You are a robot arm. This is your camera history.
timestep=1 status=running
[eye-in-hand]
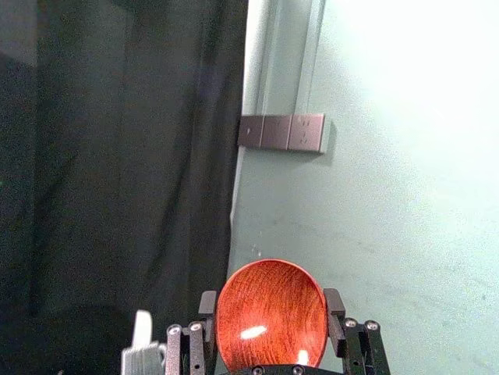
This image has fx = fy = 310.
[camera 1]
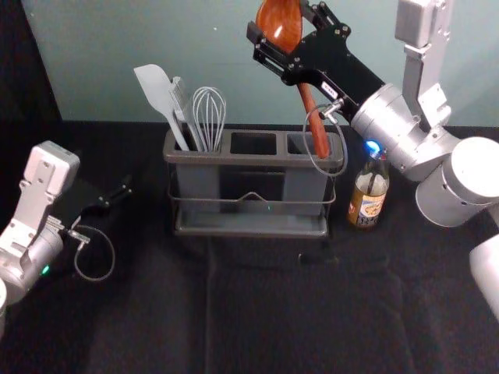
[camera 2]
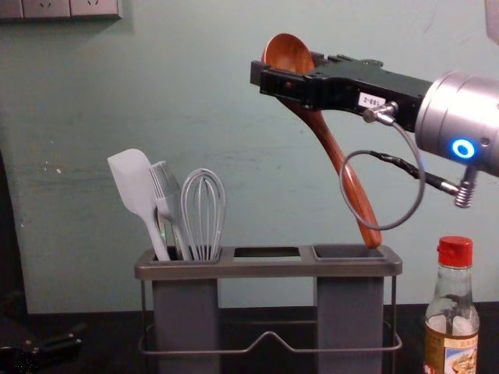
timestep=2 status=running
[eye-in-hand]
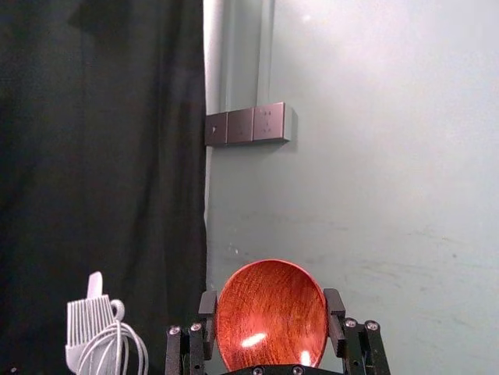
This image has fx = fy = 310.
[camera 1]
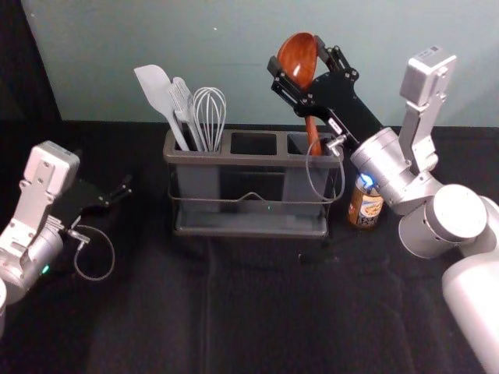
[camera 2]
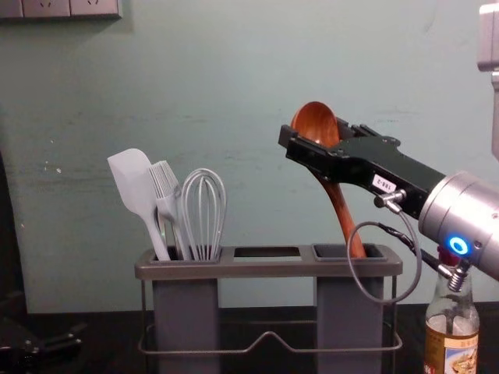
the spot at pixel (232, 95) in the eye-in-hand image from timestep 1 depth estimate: 0.869 m
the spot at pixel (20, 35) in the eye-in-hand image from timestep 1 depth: 0.594 m
